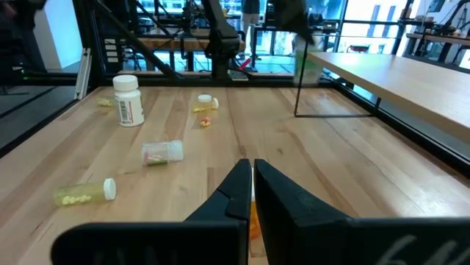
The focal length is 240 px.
the vial near column 97, row 191 along-axis offset from the gripper tips: 149 mm
the white bottle near column 129, row 109 fingertip range: 422 mm
the vial near column 97, row 191 lateral displacement from the fingertips: left 179 mm
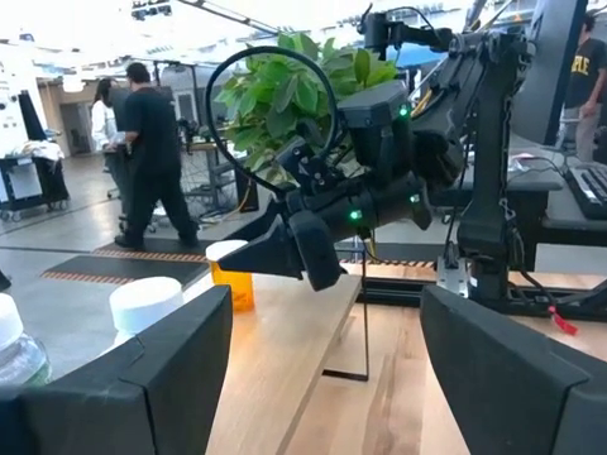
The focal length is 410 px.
the small yellow vial along-axis offset from the gripper tips: 275 mm
the white cap near column 148, row 297 fingertip range: 170 mm
the small yellow vial lateral displacement from the fingertips: left 76 mm
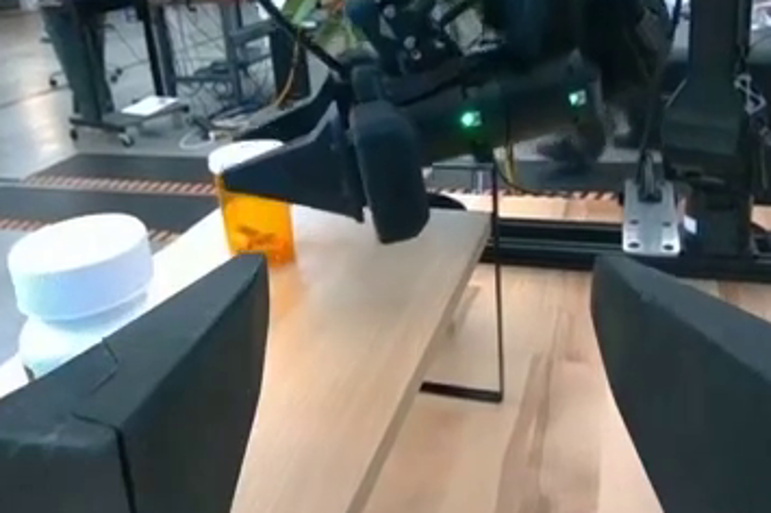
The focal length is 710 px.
the white cap near column 81, row 264 along-axis offset from the gripper tips: 97 mm
the small yellow vial fingertip range: 328 mm
the white cap near column 81, row 264 lateral displacement from the fingertips: left 100 mm
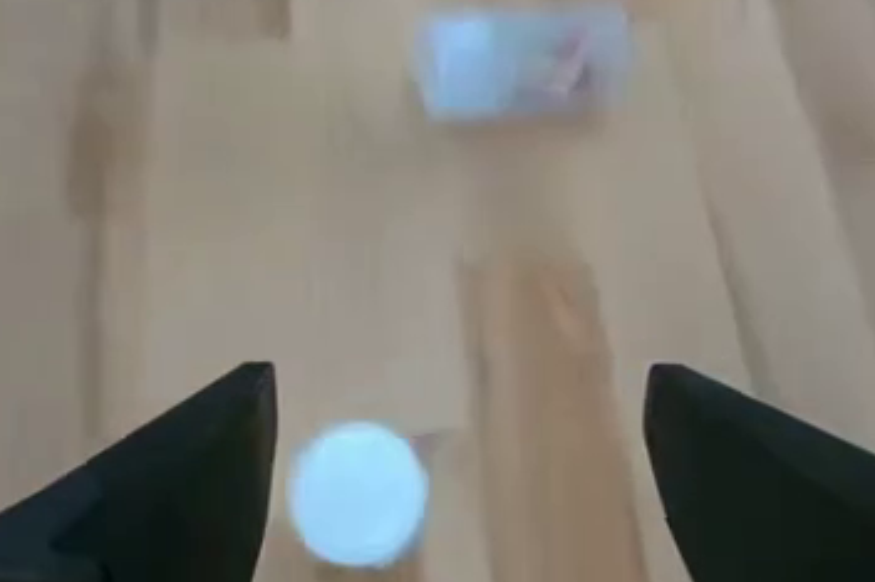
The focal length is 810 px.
the white cap near column 360, row 481 along-axis offset from the gripper tips: 31 mm
the white cap near column 360, row 481 lateral displacement from the fingertips: left 16 mm
